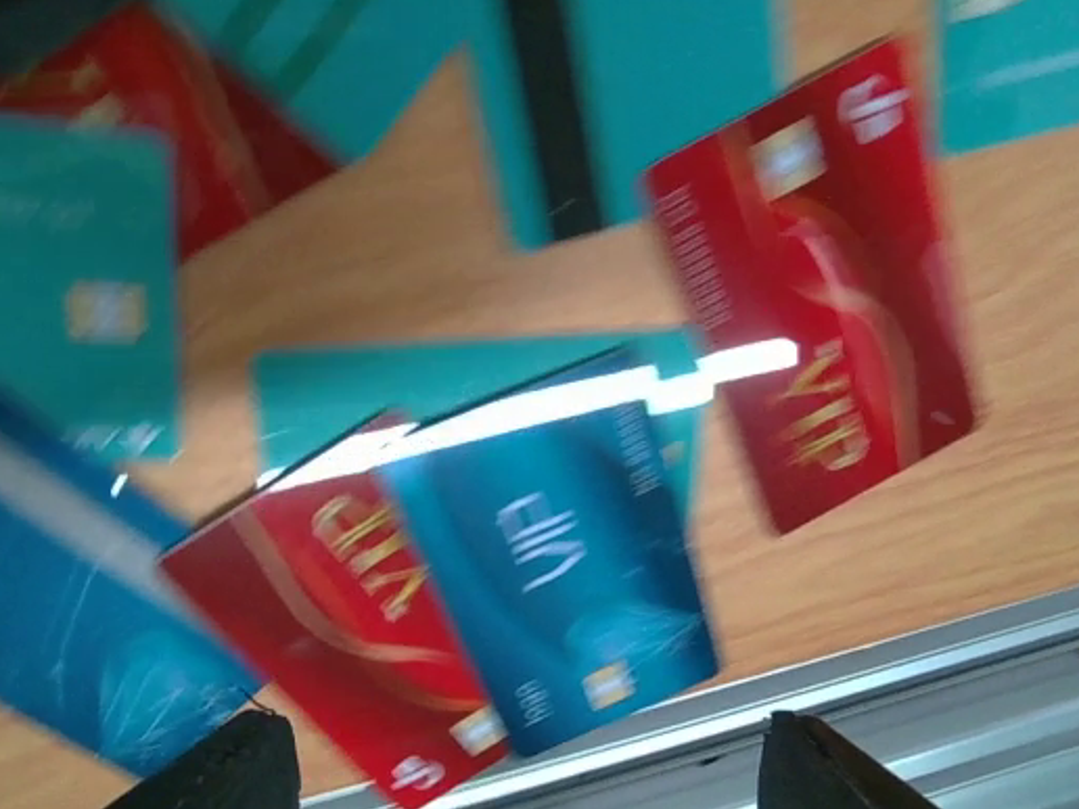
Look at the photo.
1. Seen from the camera, does reaching the thin credit card at (312,580) from its left put the hand between the blue credit card at (544,525) and the thin credit card at (312,580)?
no
2. Numbering the items starting from the image's right edge, which gets number 1, the blue credit card at (544,525) or the thin credit card at (312,580)?
the blue credit card
